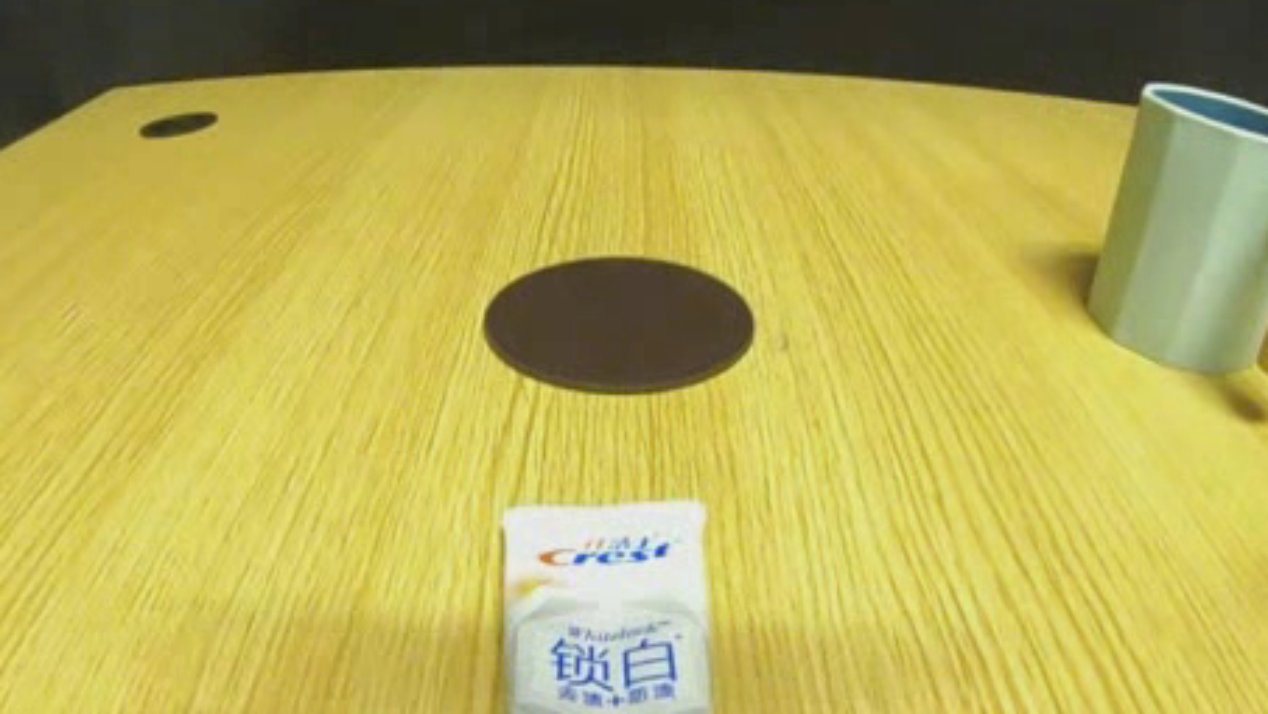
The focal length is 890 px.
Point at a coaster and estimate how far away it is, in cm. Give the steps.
Location: (614, 323)
Edge pixels: (482, 324), (754, 324)
Span in pixels = 754 − 482 = 272 px
Actual span ≈ 10.2 cm
Depth = focal length × actual span / span in pixels = 890 × 10.2 / 272 = 33.4 cm
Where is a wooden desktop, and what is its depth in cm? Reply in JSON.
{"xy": [51, 508], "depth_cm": 22.0}
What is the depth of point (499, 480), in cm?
25.2
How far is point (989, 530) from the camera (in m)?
0.24
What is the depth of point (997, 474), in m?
0.26
